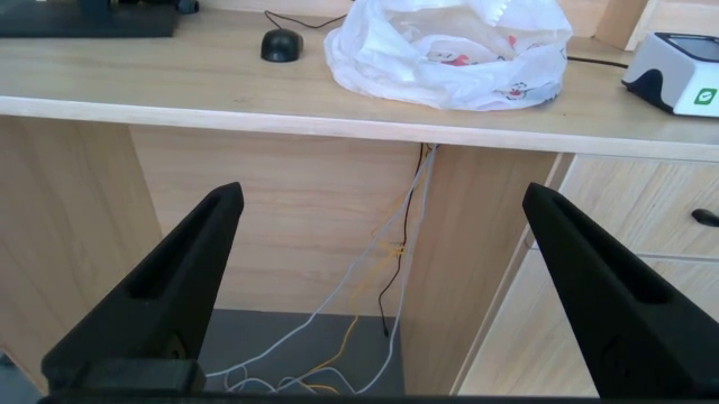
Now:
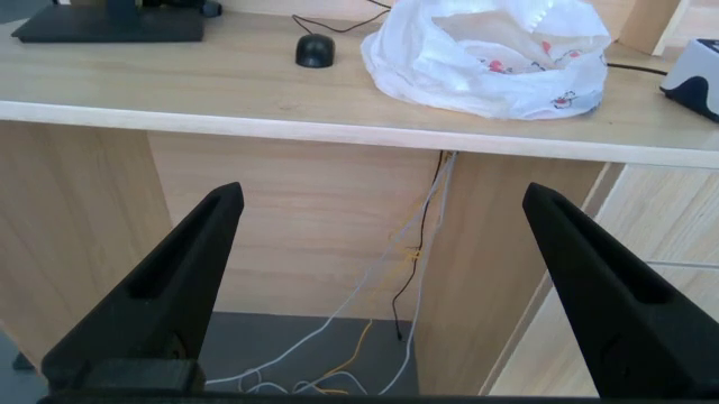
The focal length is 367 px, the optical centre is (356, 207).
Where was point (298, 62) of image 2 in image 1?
[263, 56]
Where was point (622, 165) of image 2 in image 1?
[573, 155]
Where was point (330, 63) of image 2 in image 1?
[295, 57]
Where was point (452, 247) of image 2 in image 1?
[431, 242]
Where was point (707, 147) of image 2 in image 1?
[654, 138]
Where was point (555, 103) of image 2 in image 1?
[508, 95]
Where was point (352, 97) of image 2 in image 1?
[310, 89]
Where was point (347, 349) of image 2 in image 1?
[333, 345]
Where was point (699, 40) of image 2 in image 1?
[656, 34]
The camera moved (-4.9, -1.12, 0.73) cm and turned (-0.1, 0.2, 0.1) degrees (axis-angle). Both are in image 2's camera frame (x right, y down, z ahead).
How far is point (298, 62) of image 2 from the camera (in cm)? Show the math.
Match in image 1: (263, 56)
Lens distortion: small
Without the rotation = (263, 56) rotated by (0.1, -0.2, -0.1) degrees = (261, 55)
Disparity in x = 261 − 298 = -37 px
Pixels from centre = 261 − 356 = -95 px
Depth = (focal length × move right − pixels from centre × move ahead) / disparity = (367 × (-4.9) − (-95) × 0.73) / (-37) = (-1798.3 − (-69.35)) / (-37) = -1728.95 / (-37) = 46.7 cm
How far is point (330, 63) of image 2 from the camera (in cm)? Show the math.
Match in image 1: (295, 57)
Lens distortion: small
Without the rotation = (295, 57) rotated by (0.1, -0.2, -0.1) degrees = (293, 56)
Disparity in x = 293 − 330 = -37 px
Pixels from centre = 293 − 356 = -63 px
Depth = (focal length × move right − pixels from centre × move ahead) / disparity = (367 × (-4.9) − (-63) × 0.73) / (-37) = (-1798.3 − (-45.99)) / (-37) = -1752.31 / (-37) = 47.4 cm
